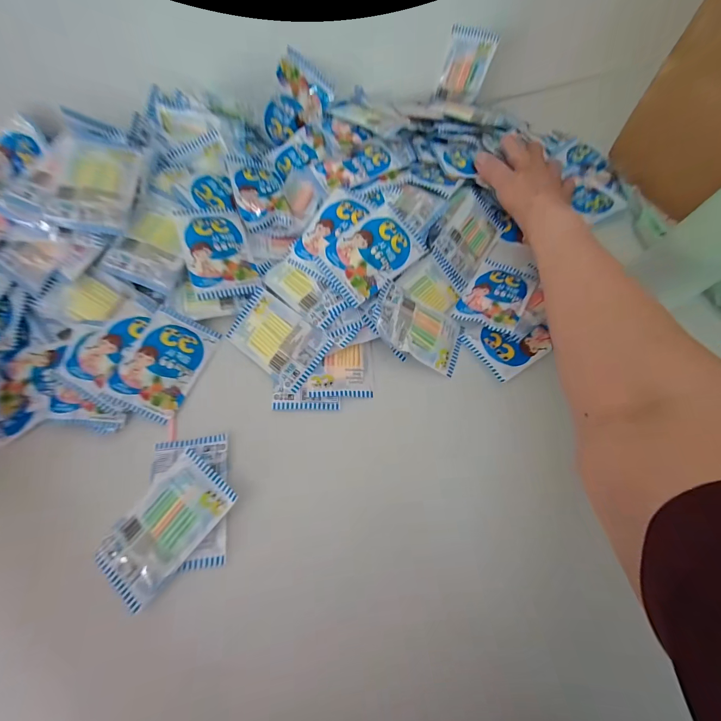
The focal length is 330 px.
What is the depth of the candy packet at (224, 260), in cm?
34.6
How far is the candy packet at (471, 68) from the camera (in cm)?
45.2
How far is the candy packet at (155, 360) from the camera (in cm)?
32.3
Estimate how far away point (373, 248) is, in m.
0.331
